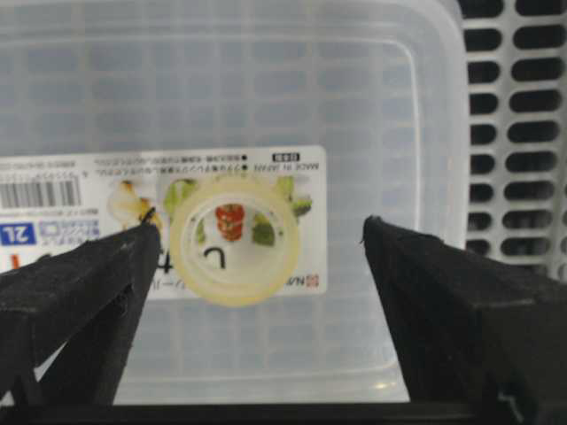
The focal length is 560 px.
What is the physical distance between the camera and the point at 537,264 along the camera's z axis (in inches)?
10.91

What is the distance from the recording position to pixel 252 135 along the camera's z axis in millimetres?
184

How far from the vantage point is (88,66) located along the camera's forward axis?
178mm

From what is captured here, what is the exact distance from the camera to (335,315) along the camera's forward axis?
200mm

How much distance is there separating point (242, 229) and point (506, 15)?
0.510 feet

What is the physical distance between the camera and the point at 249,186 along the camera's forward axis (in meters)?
0.184

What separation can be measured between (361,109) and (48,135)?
4.01 inches

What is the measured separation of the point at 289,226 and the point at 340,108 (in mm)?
42

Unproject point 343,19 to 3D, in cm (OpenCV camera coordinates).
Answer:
(2.2, -5.9, 17.6)

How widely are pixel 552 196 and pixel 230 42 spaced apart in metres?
0.178

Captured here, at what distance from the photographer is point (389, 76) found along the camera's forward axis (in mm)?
180

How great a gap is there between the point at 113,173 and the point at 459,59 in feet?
0.385

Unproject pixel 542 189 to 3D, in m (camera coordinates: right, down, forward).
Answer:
(0.128, -0.009, 0.267)

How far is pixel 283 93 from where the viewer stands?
0.181 metres

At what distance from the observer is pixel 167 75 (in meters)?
0.179

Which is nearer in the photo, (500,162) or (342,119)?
(342,119)

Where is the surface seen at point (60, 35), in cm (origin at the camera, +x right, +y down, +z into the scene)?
(-6.6, -5.4, 17.5)

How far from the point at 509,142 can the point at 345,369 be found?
0.441ft

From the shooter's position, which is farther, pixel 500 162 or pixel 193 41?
pixel 500 162

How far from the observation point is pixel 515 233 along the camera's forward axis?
27.3cm
